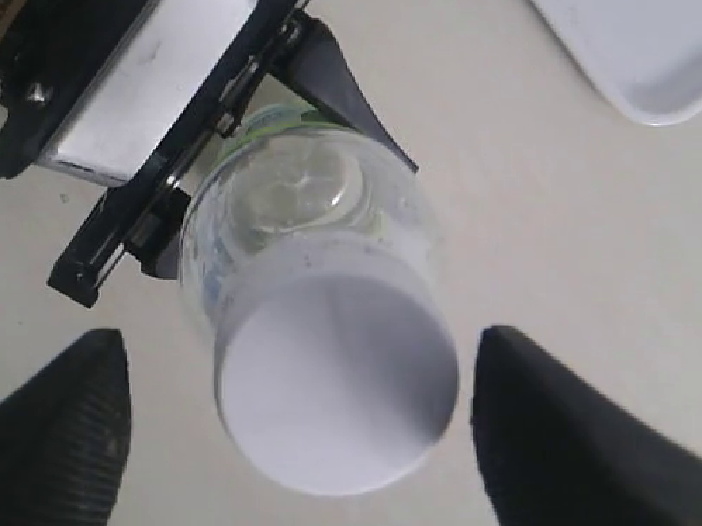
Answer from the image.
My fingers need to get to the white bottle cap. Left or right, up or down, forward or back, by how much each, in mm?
right by 5; up by 8; back by 7
